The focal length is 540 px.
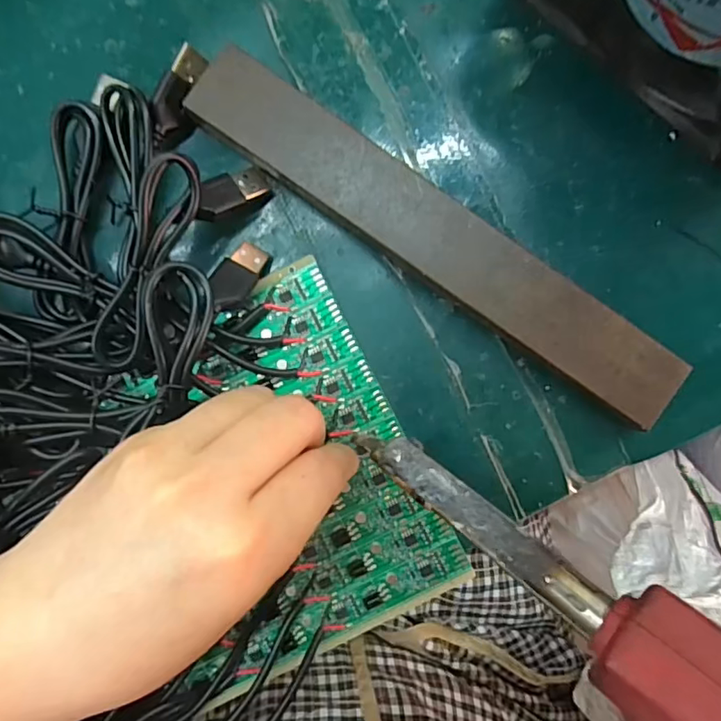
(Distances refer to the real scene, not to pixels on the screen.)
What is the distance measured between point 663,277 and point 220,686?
0.774ft

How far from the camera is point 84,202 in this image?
0.211 m

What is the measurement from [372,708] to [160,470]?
20.6 cm

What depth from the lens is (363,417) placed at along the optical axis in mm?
215

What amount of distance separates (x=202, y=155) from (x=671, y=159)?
18.6 centimetres

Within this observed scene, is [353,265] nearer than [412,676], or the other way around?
[353,265]

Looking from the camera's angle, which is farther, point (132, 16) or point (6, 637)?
point (132, 16)

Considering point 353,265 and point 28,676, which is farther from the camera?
point 353,265

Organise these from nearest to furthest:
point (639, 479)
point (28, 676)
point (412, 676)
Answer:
point (28, 676), point (412, 676), point (639, 479)

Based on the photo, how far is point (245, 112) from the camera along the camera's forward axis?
20.1 centimetres

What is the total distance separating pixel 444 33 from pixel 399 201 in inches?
2.95

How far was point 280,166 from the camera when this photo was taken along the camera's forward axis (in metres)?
0.200

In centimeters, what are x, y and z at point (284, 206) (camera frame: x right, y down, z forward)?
(-3.0, -6.2, 21.6)

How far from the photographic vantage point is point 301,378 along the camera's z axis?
0.215 meters

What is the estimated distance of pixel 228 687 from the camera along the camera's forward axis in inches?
8.37

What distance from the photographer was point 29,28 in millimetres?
217

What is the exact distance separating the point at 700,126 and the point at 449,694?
0.992ft

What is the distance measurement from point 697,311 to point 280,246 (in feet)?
0.549

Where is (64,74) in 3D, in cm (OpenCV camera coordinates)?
(-11.8, -11.5, 21.7)

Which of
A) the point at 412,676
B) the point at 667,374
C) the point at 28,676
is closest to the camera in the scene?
the point at 28,676

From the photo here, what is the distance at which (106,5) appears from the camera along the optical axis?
21.6 centimetres

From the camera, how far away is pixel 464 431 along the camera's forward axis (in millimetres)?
214

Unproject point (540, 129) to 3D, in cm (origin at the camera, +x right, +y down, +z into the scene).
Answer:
(7.1, -9.2, 21.4)
